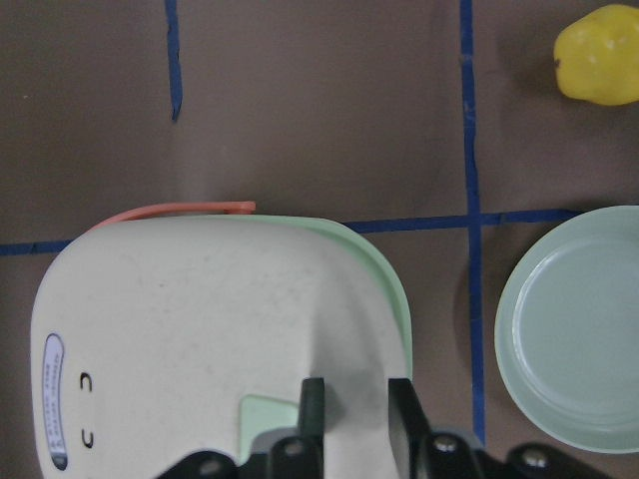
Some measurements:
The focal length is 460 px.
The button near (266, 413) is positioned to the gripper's left.
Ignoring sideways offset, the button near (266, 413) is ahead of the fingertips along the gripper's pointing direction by 0.02 meters.
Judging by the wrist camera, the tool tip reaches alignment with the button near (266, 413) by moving down.
